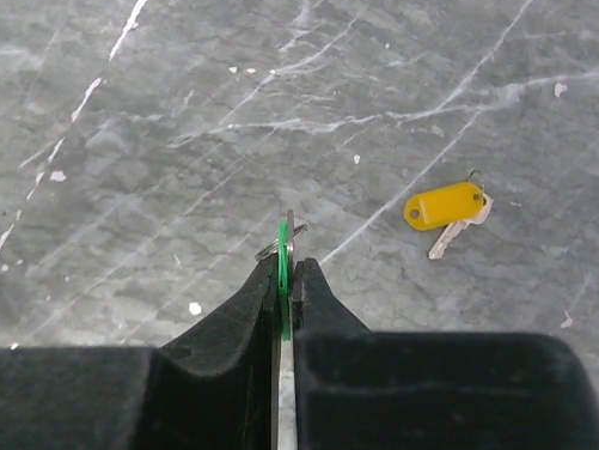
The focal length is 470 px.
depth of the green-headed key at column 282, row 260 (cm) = 13.1
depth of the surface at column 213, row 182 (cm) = 28.2
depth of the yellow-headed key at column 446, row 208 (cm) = 28.0
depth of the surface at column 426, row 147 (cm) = 28.8
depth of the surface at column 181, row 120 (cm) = 28.3
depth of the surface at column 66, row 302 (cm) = 27.5
